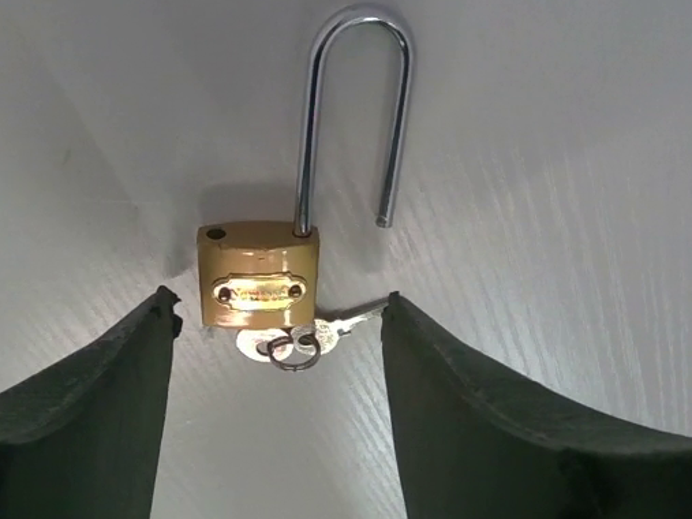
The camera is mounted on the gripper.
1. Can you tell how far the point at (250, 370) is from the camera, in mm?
approx. 176 millimetres
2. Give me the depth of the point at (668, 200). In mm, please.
approx. 158 millimetres
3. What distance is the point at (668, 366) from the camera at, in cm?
approx. 19.5 centimetres
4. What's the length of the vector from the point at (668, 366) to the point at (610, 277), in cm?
approx. 4.6 centimetres
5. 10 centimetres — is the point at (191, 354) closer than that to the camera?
no
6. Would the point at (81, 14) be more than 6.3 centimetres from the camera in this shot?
yes
